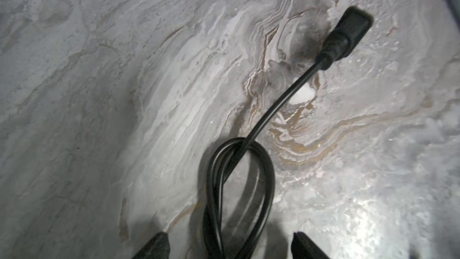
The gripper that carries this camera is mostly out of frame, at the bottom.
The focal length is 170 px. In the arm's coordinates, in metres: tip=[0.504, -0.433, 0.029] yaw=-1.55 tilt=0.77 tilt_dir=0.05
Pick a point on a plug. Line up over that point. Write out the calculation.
Plug: at (354, 24)
Going straight down, the gripper lands at: (232, 239)
Gap right in the picture ~ 0.078 m
Gap up in the picture ~ 0.119 m
Picture right, in the arm's axes = (cos(yaw), sin(yaw)) = (cos(-1.55), sin(-1.55)) = (0.021, -1.000)
Picture up, in the arm's axes = (-sin(yaw), cos(yaw)) = (1.000, 0.021)
Move = gap right * picture right + gap up * picture up = 0.078 * (0.021, -1.000) + 0.119 * (1.000, 0.021) = (0.121, -0.076) m
Target = tip + move = (0.504, -0.433) + (0.121, -0.076) = (0.625, -0.509) m
Distance to move = sqrt(0.121**2 + (-0.076)**2) = 0.143 m
Already lined up (within 0.02 m)? 0.143 >= 0.02, so no
